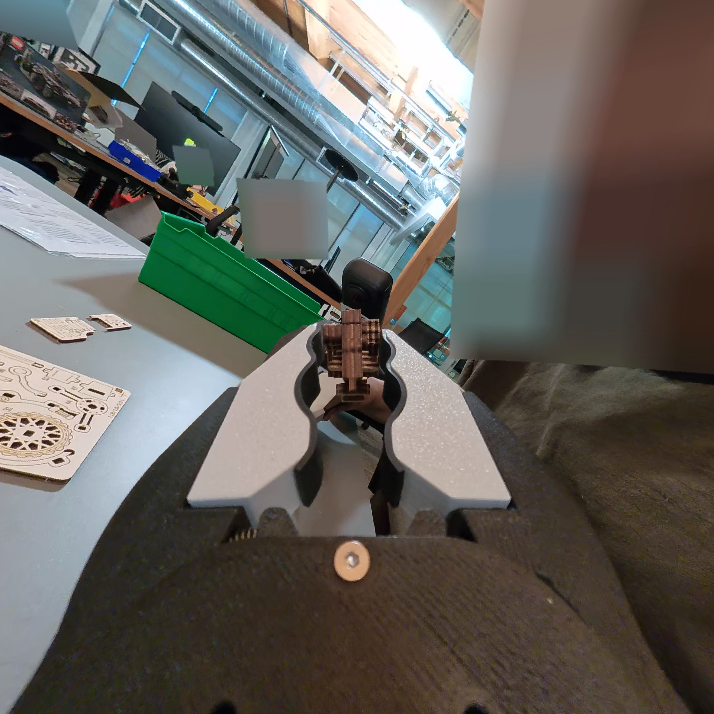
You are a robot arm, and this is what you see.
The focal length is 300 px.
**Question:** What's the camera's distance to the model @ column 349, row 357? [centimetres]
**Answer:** 13.5

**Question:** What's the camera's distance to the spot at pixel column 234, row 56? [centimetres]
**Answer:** 434.9

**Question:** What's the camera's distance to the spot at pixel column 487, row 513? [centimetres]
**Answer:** 6.2

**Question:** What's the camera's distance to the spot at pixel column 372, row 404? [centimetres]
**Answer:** 40.9

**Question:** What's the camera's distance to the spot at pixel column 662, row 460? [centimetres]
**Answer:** 16.8

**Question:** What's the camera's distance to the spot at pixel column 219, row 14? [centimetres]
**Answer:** 377.6

